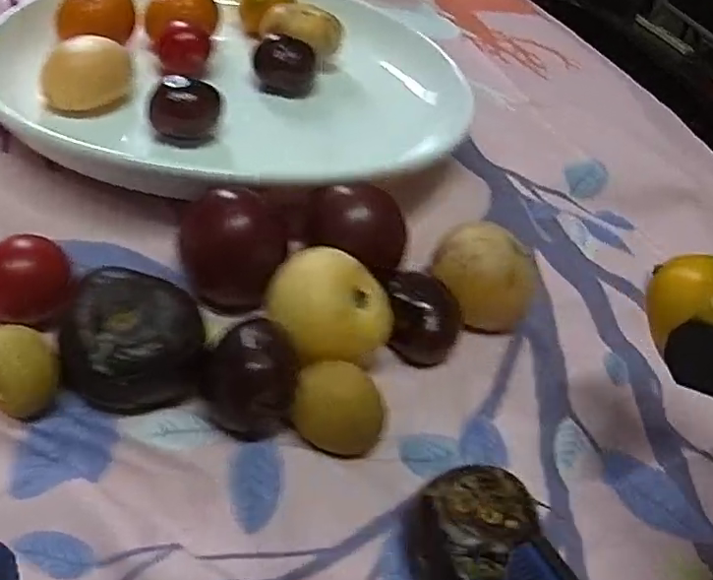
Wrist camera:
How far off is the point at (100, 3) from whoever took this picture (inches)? About 11.1in
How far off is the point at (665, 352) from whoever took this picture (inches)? About 6.1in
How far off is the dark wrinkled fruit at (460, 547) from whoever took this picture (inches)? About 5.7in
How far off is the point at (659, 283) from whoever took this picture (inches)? About 6.5in
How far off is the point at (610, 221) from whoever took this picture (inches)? About 12.5in
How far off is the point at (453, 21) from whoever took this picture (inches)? About 18.6in
